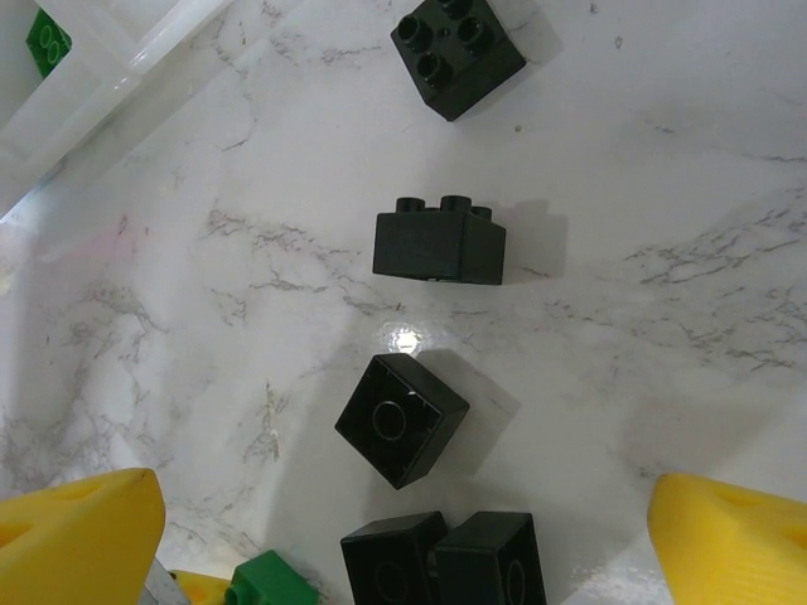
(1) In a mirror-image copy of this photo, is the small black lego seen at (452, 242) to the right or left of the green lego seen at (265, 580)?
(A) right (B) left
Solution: (B) left
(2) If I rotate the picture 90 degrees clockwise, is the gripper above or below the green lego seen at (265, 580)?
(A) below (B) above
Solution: (A) below
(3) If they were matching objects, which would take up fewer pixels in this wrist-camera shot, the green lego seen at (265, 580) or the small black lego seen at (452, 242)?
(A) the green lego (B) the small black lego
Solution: (A) the green lego
